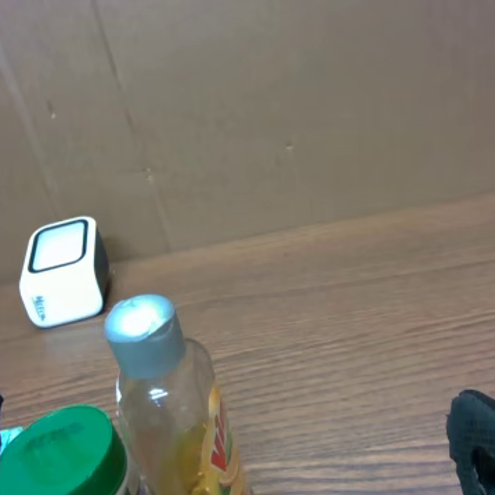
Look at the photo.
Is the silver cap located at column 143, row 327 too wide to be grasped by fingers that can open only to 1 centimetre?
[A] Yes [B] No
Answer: A
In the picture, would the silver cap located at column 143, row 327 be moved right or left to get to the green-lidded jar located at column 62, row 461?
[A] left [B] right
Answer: A
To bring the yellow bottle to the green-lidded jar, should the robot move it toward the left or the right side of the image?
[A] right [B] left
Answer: B
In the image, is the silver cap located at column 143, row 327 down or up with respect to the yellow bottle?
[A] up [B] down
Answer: A
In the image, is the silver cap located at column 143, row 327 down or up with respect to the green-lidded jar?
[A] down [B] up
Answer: B
